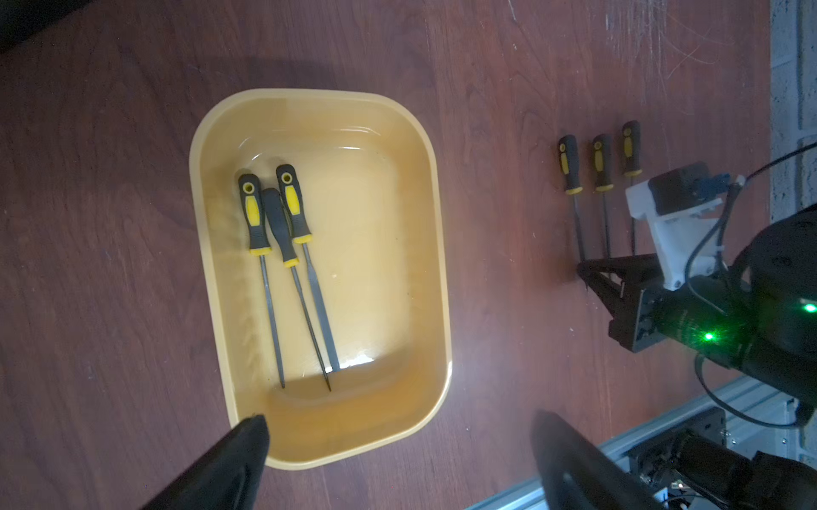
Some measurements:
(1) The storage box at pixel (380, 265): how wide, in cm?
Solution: It measures about 16.6 centimetres.
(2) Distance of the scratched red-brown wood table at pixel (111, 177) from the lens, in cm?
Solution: Depth: 21.7 centimetres.
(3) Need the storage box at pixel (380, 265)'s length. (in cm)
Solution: My estimate is 25.3 centimetres.
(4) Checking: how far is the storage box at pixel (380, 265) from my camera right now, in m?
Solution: 0.281 metres, roughly.
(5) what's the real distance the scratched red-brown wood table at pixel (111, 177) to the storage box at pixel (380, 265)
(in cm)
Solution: It's about 22.0 centimetres.
